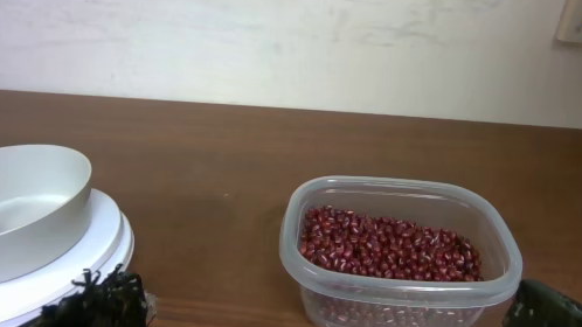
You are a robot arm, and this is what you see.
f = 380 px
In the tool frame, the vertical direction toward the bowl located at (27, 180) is down.
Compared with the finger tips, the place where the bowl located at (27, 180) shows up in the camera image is higher.
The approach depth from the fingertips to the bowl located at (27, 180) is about 20 centimetres.
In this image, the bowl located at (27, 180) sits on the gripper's left.
